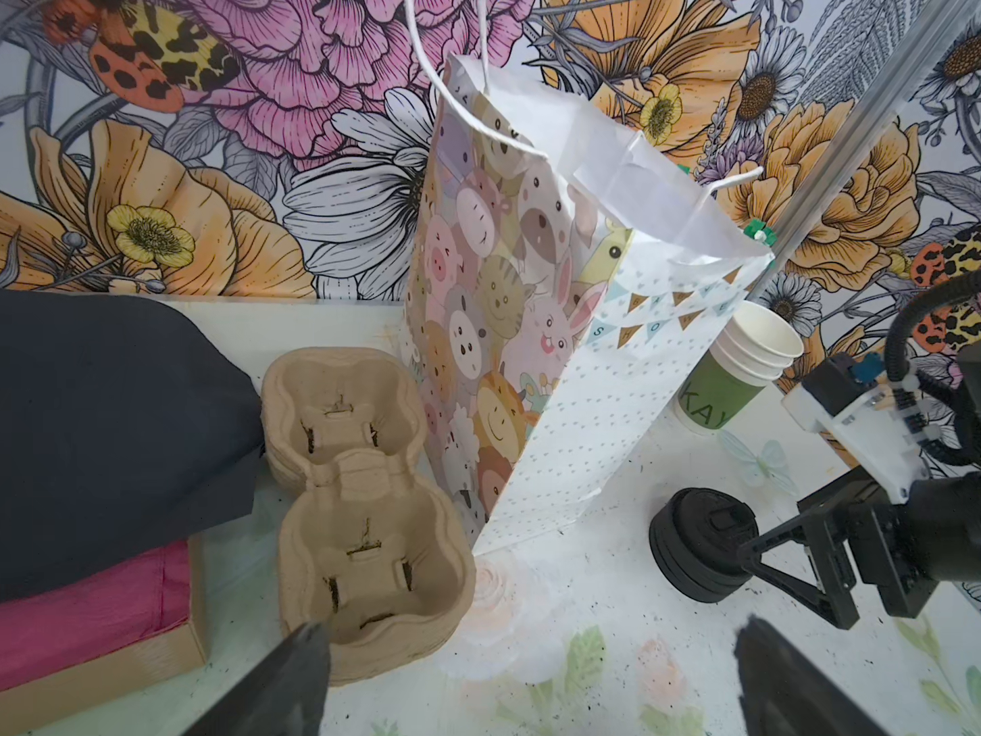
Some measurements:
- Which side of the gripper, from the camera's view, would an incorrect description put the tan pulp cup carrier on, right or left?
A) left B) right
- B
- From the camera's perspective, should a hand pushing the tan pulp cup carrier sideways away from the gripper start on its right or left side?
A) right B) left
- A
